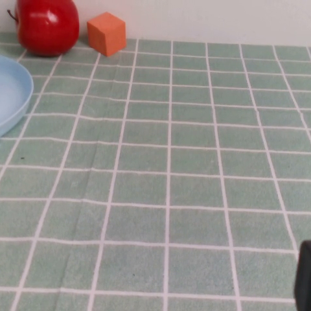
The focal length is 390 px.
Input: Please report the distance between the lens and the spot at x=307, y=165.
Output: about 379 mm
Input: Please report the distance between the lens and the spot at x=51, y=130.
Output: about 402 mm
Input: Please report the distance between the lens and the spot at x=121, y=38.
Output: about 543 mm
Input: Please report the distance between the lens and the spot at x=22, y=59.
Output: about 516 mm
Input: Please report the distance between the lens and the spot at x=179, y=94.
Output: about 472 mm
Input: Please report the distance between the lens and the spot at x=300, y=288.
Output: about 110 mm
